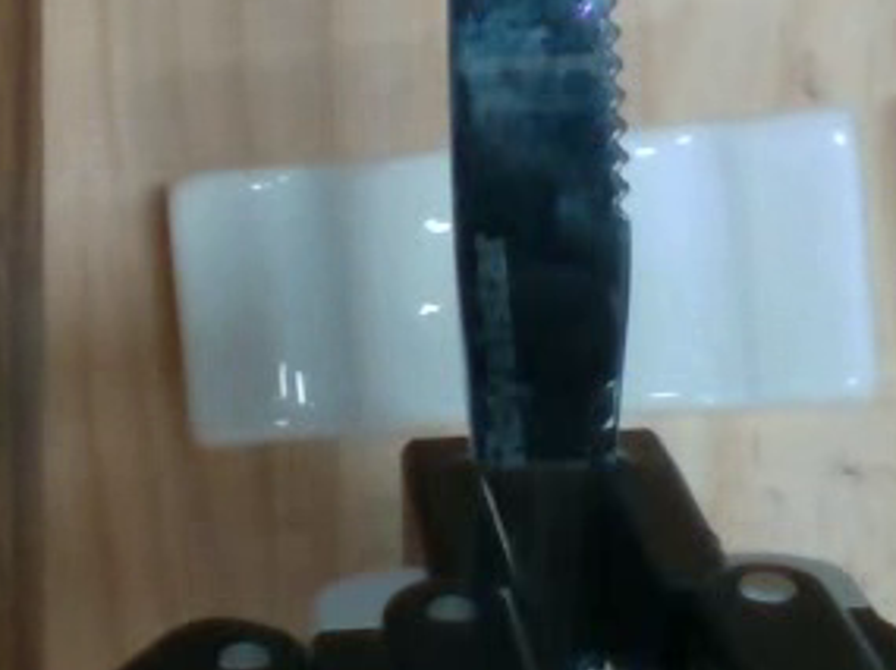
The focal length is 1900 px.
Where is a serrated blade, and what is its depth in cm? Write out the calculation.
Position in the image: (536, 102)
Opposite edges: (451, 17), (611, 8)
Size in the image = √((611 − 451)² + (17 − 8)²) = 160 px
Real size ≈ 1.4 cm
Depth = focal length × real size ÷ size in the image = 1900 × 1.4 ÷ 160 = 16.6 cm
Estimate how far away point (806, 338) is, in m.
0.272
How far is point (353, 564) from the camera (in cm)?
29.9
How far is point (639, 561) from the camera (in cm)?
16.7
